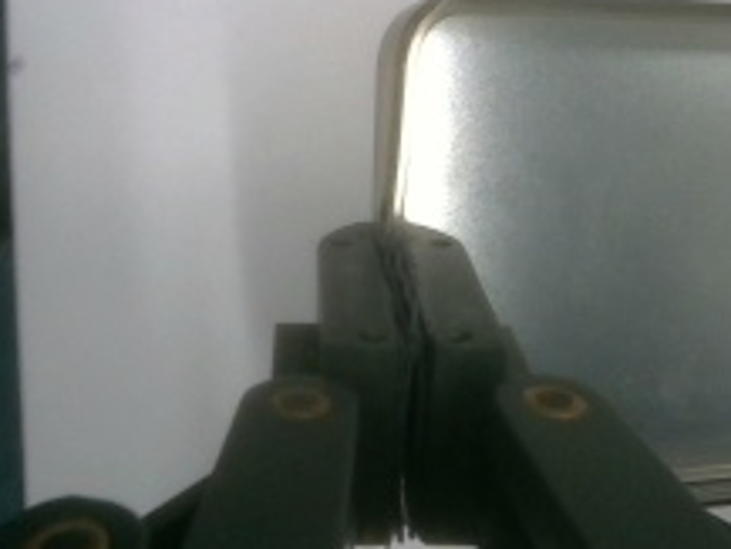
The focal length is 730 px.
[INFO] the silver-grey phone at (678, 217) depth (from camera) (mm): 168
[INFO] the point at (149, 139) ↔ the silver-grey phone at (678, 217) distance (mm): 121
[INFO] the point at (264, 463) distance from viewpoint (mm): 65
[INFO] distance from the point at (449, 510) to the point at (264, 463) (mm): 28
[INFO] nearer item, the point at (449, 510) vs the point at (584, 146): point at (449, 510)
